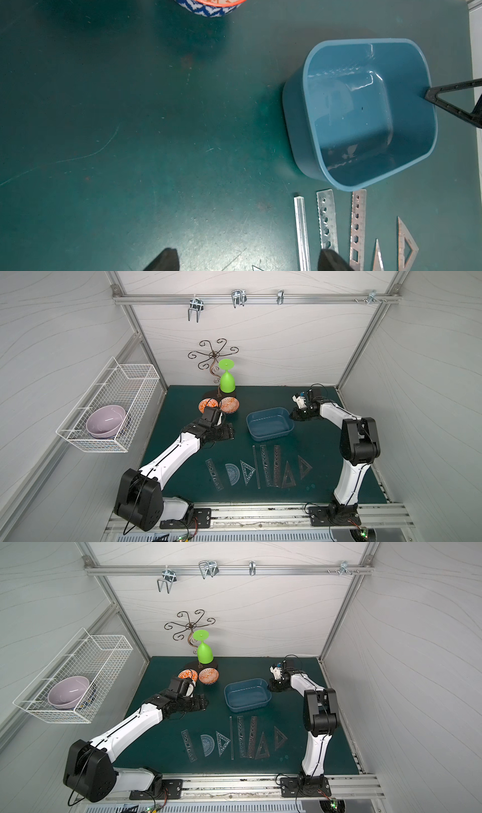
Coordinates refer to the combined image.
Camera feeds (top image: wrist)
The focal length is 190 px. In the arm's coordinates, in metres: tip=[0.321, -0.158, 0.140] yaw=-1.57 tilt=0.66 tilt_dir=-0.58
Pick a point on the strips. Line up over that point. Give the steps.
Strips: pixel (327, 218)
Spot straight below the gripper: (205, 210)
Offset right in the image ≈ 0.183 m
Offset up in the image ≈ -0.027 m
Image right, in the arm's axes = (cos(yaw), sin(yaw)) = (cos(-1.57), sin(-1.57)) = (0.001, -1.000)
Image up, in the arm's axes = (-sin(yaw), cos(yaw)) = (1.000, 0.001)
Move = offset right × image right + offset up × image up = 0.183 × (0.001, -1.000) + (-0.027) × (1.000, 0.001) = (-0.027, -0.183) m
Target = tip + move = (0.321, -0.158) + (-0.027, -0.183) = (0.294, -0.341) m
Length of the move = √((-0.027)² + (-0.183)²) = 0.185 m
Lined up already (within 0.02 m)? 0.185 ≥ 0.02, so no
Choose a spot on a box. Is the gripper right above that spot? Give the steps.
Box: pixel (293, 117)
Spot straight below the gripper: (205, 210)
Offset right in the image ≈ 0.099 m
Offset up in the image ≈ 0.103 m
Image right, in the arm's axes = (cos(yaw), sin(yaw)) = (cos(-1.57), sin(-1.57)) = (0.001, -1.000)
Image up, in the arm's axes = (-sin(yaw), cos(yaw)) = (1.000, 0.001)
Move = offset right × image right + offset up × image up = 0.099 × (0.001, -1.000) + 0.103 × (1.000, 0.001) = (0.103, -0.099) m
Target = tip + move = (0.321, -0.158) + (0.103, -0.099) = (0.424, -0.257) m
Length of the move = √(0.103² + (-0.099)²) = 0.143 m
Lined up (within 0.02 m)? 0.143 ≥ 0.02, so no
